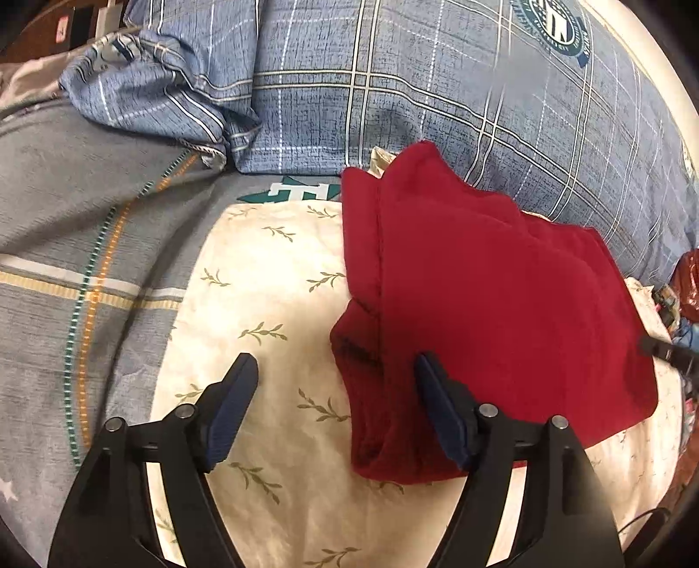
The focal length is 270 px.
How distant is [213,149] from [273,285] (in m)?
0.154

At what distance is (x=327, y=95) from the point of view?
21.5cm

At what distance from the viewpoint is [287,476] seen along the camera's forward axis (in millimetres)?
93

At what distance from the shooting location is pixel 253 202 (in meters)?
0.229

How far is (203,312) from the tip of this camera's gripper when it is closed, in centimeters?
8.2

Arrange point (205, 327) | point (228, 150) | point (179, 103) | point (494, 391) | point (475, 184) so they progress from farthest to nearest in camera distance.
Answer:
point (475, 184)
point (228, 150)
point (179, 103)
point (205, 327)
point (494, 391)

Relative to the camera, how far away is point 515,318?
0.122 metres

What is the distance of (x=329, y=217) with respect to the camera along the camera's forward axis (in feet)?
0.681

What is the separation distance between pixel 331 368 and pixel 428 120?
249mm

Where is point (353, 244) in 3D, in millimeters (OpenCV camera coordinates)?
(10, -24, 157)

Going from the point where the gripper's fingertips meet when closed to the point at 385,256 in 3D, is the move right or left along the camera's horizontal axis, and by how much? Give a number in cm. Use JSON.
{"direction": "right", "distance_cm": 2.6}

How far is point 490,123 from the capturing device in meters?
0.217

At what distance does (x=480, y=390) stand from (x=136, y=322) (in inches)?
7.89

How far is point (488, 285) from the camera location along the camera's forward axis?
0.423ft

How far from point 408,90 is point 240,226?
203 mm

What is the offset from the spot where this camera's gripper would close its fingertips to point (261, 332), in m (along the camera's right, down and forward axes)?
(-0.039, -0.010, 0.006)

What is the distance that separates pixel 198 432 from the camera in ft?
0.207

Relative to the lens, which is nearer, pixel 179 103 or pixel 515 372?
pixel 515 372

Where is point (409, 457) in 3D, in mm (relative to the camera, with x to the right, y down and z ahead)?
(30, 70, 91)

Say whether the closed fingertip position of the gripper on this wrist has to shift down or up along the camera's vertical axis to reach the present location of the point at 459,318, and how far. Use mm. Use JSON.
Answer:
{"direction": "up", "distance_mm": 19}

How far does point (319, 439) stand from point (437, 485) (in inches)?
2.42

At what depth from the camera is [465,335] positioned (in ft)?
0.383

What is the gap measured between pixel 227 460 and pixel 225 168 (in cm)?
25.4

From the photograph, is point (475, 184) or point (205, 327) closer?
point (205, 327)

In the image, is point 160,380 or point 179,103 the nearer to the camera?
point 160,380

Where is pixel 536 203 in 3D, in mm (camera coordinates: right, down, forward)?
(259, -107, 266)

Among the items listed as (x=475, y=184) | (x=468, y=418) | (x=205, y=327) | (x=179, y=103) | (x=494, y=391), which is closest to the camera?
(x=468, y=418)
